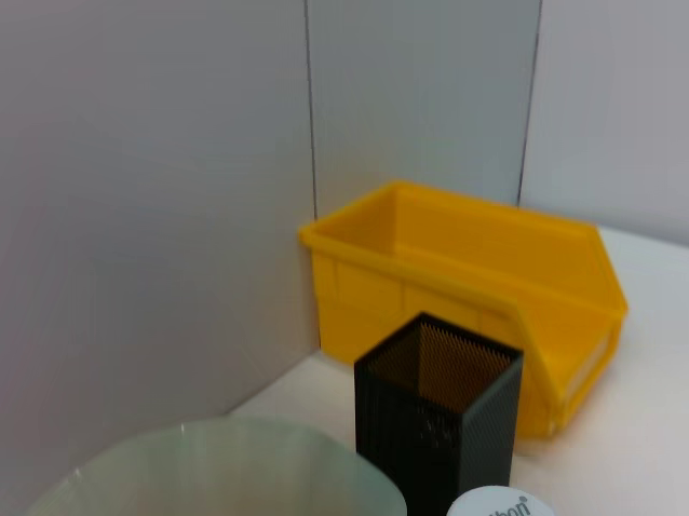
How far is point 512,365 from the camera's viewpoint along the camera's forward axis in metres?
0.368

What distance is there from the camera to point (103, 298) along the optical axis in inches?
15.09

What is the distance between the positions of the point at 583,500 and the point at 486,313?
133 mm

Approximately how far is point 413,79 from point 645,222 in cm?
38.0

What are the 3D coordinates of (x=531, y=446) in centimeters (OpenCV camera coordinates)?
(13.2, 13.3, 46.9)

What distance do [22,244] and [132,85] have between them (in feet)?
0.336

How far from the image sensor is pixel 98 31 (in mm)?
336

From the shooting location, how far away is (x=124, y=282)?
392mm

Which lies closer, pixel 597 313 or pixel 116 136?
pixel 116 136

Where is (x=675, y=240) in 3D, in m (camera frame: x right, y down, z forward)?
(0.386, -0.021, 0.779)

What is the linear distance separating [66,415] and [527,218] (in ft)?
1.191

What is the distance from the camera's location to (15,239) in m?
0.332

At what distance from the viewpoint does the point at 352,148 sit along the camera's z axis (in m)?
0.539

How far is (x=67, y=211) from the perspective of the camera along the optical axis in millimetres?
350

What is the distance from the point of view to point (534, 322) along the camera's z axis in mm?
549

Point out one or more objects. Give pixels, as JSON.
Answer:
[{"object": "trash can", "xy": [474, 280]}]

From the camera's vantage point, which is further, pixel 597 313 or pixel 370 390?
pixel 597 313

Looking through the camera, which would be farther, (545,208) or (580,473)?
(545,208)
